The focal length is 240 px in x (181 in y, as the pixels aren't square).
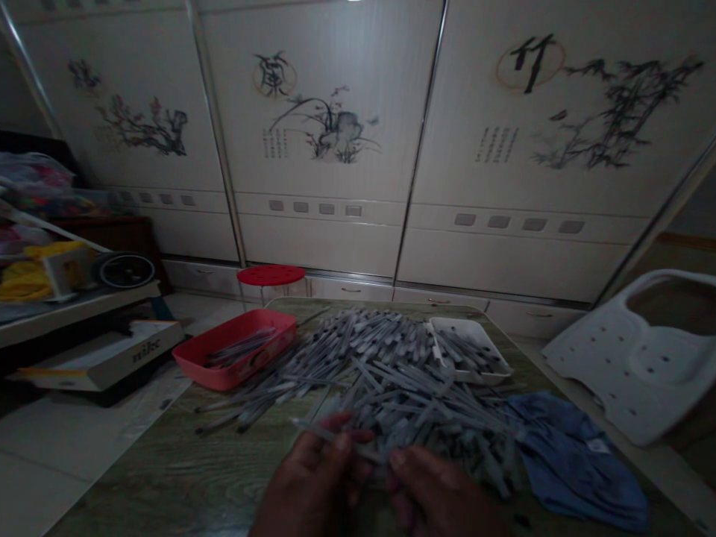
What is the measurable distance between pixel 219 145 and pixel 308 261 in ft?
2.909

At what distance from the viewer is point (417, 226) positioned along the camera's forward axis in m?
1.184

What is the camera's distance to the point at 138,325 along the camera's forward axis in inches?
45.43

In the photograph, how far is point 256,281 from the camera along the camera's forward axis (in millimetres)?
1136

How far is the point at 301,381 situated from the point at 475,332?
0.433 m

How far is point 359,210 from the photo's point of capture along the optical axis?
125.0 cm

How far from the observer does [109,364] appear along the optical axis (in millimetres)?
850

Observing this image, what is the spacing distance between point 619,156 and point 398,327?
1170 mm

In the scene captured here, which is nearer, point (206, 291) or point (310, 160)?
point (310, 160)

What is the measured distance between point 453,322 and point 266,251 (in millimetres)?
1280

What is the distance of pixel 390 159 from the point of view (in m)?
1.087

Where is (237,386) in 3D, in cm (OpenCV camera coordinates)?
(-21.4, 27.9, 42.2)

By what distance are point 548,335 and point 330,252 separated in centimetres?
137.4

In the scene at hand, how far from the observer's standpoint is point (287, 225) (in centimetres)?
140.8

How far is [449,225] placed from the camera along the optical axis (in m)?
1.147

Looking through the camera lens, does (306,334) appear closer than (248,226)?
Yes

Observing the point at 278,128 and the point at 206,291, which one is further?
the point at 206,291

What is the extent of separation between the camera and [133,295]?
1123mm

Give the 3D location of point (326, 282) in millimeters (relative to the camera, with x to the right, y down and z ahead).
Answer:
(-190, 117, 1466)

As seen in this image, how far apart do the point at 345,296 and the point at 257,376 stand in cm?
103.3

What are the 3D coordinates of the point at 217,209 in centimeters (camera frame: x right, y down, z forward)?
(-82.7, -45.8, 146.1)

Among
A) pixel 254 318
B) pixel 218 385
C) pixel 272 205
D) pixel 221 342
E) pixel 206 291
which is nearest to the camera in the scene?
pixel 218 385

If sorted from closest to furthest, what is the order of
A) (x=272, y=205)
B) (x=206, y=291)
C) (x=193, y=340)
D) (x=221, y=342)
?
(x=193, y=340) < (x=221, y=342) < (x=272, y=205) < (x=206, y=291)
